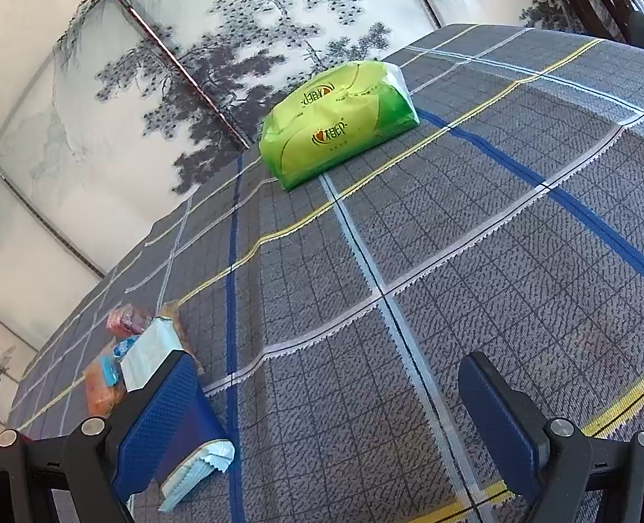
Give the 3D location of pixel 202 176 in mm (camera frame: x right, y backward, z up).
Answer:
(-245, -664, 173)

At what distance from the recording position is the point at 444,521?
86 mm

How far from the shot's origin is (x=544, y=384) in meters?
0.098

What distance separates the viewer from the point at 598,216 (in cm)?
12.0

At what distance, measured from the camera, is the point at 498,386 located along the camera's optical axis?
0.265 ft

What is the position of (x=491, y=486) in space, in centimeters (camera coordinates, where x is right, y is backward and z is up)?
(5.5, -8.6, -7.4)

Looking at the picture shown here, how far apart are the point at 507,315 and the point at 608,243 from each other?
5.8cm

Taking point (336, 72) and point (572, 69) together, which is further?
point (336, 72)

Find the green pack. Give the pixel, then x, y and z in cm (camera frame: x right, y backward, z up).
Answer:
[336,123], at (1.1, -26.3, 11.1)

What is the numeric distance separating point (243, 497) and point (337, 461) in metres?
0.054

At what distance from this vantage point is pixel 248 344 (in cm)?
20.4

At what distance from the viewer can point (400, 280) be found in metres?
0.171

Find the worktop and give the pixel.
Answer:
(493, 270)

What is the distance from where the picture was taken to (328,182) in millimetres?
283

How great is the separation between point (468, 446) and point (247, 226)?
0.266m

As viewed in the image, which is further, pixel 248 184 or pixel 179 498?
pixel 248 184

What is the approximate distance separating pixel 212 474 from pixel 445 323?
14.1 centimetres

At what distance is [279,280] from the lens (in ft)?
0.742

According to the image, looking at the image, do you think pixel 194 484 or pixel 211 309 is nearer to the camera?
pixel 194 484
